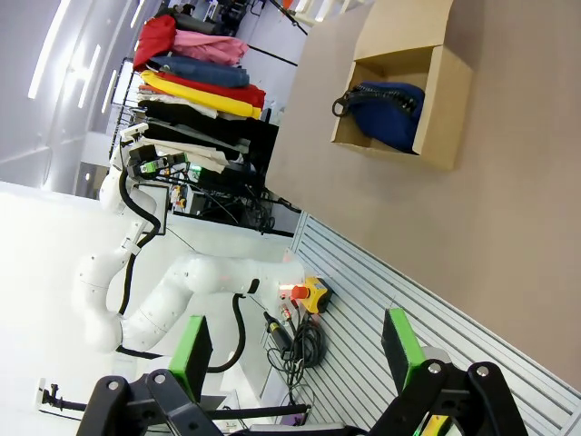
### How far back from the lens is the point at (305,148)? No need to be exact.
0.9 m.

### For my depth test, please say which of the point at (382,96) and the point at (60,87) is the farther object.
The point at (60,87).

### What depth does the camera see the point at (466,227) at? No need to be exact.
0.4 m.

